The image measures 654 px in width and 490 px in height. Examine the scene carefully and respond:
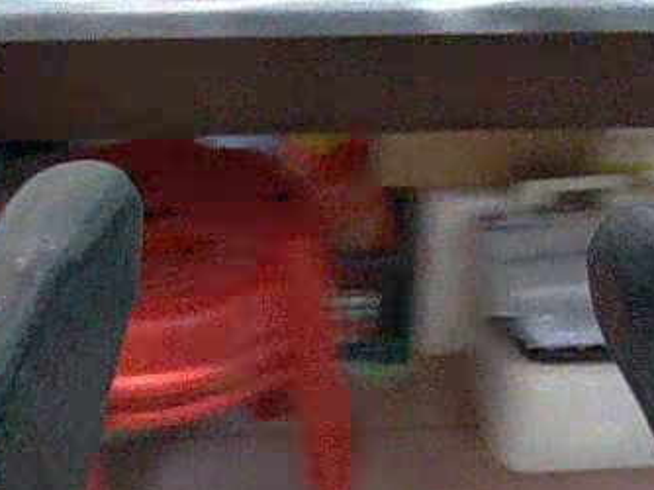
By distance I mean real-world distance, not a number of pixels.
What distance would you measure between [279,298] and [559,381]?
16.77 inches

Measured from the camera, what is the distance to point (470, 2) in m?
0.426

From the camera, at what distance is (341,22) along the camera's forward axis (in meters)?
0.417

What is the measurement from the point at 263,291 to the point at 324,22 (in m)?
0.302

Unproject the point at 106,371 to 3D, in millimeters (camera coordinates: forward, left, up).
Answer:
(91, 25, -14)

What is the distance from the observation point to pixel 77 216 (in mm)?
83

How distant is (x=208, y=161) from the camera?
79.8 centimetres

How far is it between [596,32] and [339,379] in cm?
43.8

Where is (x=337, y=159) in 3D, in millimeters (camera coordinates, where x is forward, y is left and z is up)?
(1050, -14, 115)

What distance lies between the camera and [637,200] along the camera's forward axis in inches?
41.17

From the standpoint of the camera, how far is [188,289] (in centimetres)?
64.8

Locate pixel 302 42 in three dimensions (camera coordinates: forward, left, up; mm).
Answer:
(422, 13, 111)

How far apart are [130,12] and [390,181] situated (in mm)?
658

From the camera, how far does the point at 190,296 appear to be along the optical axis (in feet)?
2.104

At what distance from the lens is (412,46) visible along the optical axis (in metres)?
0.428

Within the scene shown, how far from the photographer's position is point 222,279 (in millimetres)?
662
